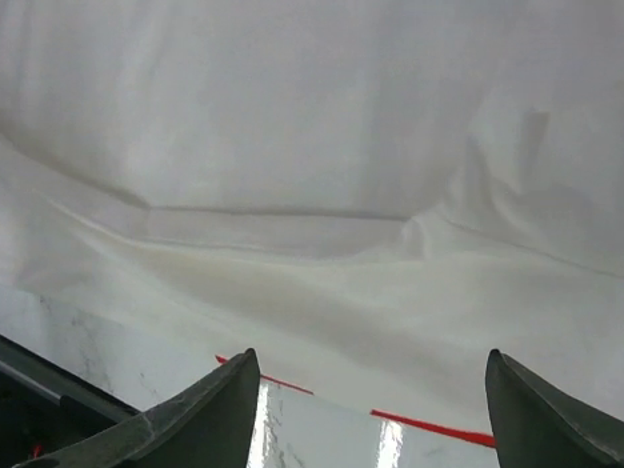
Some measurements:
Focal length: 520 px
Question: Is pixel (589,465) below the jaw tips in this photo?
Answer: Yes

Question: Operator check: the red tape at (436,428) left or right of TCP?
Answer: Right

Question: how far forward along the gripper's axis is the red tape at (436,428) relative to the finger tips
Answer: 3.9 cm

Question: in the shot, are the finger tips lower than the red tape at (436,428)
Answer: No

